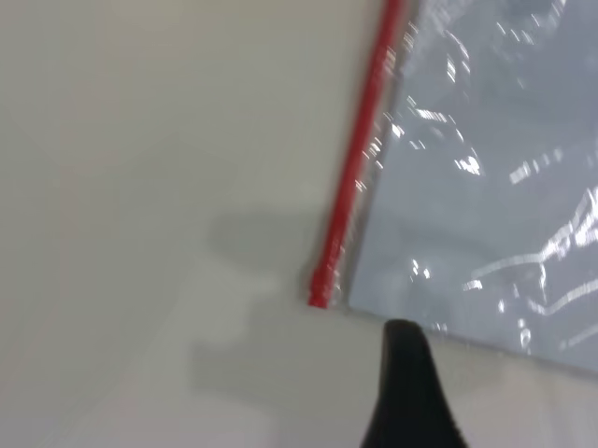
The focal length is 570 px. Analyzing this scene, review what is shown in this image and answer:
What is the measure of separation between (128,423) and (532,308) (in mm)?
213

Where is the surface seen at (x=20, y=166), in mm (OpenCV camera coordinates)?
(-145, -33, 294)

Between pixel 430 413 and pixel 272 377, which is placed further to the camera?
pixel 272 377

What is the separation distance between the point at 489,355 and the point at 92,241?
8.31 inches

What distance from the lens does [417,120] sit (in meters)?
0.293

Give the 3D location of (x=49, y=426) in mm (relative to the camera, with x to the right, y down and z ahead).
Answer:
(-129, 99, 292)

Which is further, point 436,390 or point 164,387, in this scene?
point 164,387

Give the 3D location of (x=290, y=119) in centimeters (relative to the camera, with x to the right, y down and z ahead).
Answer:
(-0.8, -5.8, 29.6)

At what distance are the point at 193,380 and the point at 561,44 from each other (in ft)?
0.833

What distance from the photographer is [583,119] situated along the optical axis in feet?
0.955

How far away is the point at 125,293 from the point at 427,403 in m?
0.232

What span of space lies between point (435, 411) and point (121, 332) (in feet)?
0.775

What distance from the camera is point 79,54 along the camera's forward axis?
29.5 centimetres

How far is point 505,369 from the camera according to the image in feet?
0.961

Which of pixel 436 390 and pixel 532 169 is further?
pixel 532 169

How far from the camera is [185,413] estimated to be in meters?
0.295

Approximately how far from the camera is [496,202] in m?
0.291

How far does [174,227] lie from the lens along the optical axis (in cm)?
29.7

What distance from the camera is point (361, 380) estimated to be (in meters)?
0.295

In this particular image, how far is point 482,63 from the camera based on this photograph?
0.962 ft

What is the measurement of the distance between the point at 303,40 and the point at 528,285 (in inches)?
6.68
